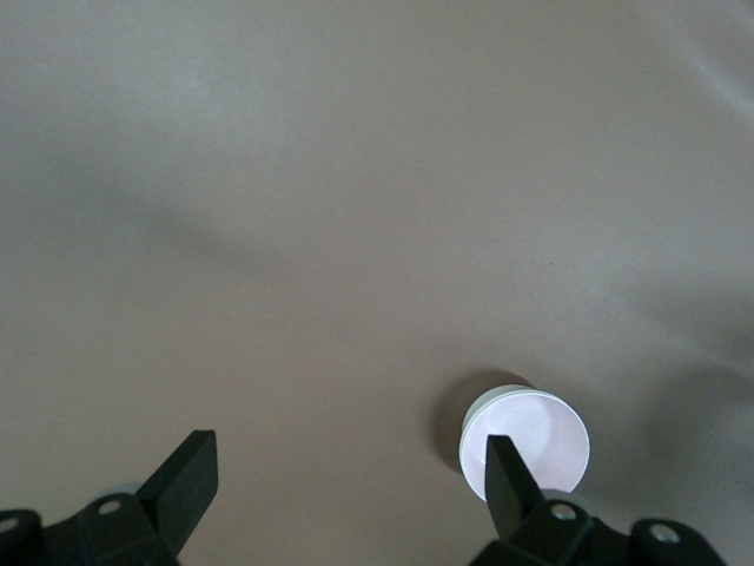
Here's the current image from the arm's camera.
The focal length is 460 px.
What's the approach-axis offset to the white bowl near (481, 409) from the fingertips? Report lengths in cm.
roughly 24.1 centimetres
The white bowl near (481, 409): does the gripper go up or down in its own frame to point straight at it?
down
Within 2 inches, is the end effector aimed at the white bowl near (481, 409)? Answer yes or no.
no
